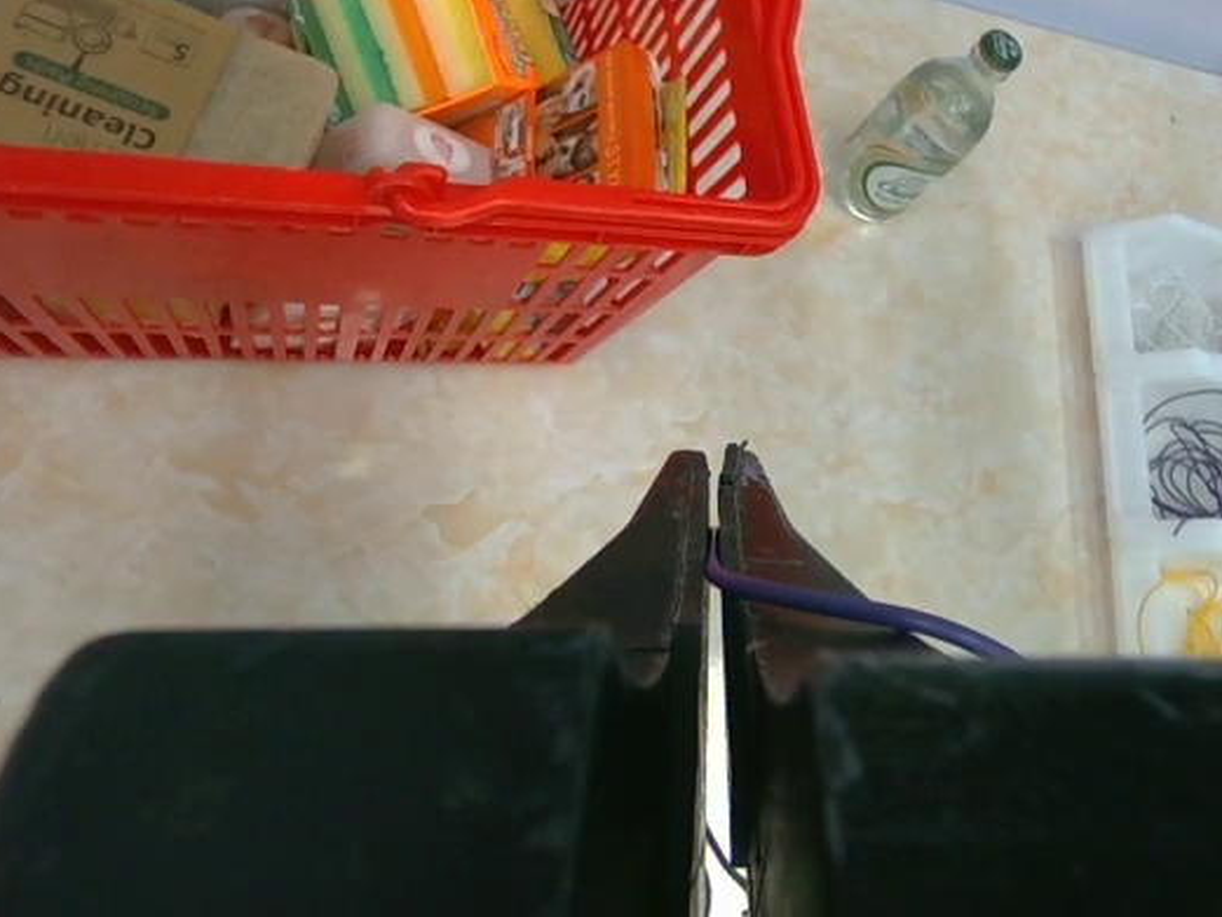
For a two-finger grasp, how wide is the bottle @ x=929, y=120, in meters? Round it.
0.06
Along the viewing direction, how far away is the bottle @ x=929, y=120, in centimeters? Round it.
57
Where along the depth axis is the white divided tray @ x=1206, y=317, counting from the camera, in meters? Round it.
0.74
